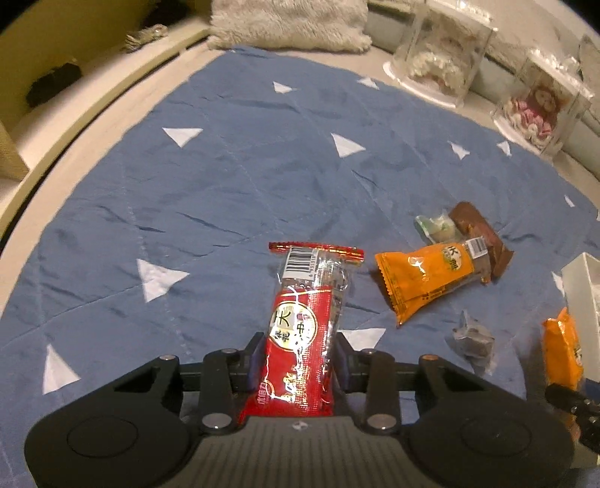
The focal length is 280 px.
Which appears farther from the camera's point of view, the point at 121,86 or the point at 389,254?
the point at 121,86

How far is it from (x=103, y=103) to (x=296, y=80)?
279mm

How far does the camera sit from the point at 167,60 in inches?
13.51

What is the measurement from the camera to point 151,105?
0.274 metres

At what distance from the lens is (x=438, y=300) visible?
229 millimetres

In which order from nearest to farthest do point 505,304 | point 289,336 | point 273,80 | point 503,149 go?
point 289,336 < point 505,304 < point 273,80 < point 503,149

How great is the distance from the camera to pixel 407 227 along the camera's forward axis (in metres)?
0.255

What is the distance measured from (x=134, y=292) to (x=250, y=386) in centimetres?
13.2

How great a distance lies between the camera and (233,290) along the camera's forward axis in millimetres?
195

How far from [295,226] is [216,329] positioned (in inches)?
4.10

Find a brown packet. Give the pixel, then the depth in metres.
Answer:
(476, 229), 0.253 metres

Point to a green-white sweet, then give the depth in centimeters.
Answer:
(435, 225), 25.0 centimeters

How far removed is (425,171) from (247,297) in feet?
0.832

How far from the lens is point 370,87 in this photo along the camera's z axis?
36.2 cm

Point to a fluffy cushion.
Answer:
(288, 26)

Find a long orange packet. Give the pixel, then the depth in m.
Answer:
[428, 277], 0.204 m

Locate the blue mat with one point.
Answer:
(187, 187)

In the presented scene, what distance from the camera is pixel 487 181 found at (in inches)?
12.05

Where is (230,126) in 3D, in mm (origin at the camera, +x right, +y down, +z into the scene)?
(-75, -159, 265)

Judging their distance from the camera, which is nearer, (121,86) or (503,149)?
(121,86)

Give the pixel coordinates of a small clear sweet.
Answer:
(472, 338)

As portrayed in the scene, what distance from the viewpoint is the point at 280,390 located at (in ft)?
0.368

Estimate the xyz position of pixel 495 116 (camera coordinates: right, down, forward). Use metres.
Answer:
(0.454, -0.366, 0.451)
